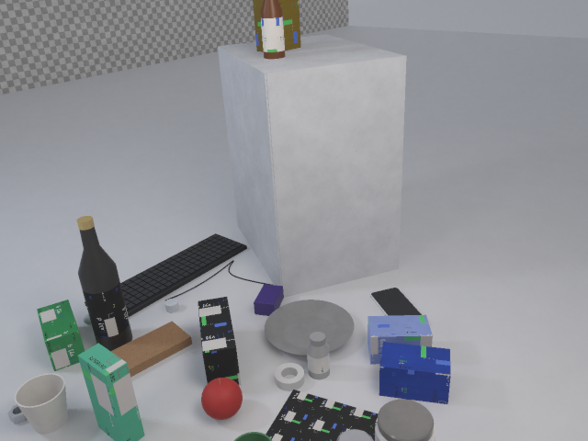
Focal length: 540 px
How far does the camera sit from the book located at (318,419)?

Seen from the camera, the book located at (318,419) lies at a depth of 0.95 m.

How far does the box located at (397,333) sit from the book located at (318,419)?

The actual distance between the book located at (318,419) and the box located at (397,333) is close to 0.24 m.

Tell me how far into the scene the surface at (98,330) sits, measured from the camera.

By my estimate, the surface at (98,330) is 1.14 m from the camera.

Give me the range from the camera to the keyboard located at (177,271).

In this image, the depth of the keyboard located at (177,271) is roughly 1.42 m.

